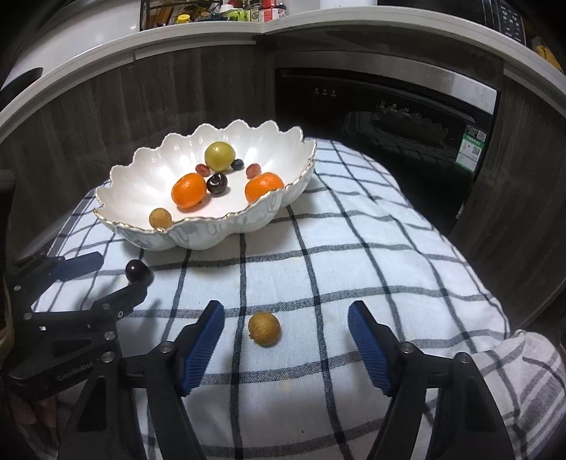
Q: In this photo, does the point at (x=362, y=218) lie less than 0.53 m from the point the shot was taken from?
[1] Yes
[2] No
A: 1
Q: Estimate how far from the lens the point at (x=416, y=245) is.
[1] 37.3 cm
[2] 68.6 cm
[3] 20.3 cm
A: 3
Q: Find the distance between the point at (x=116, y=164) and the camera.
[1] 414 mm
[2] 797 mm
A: 1
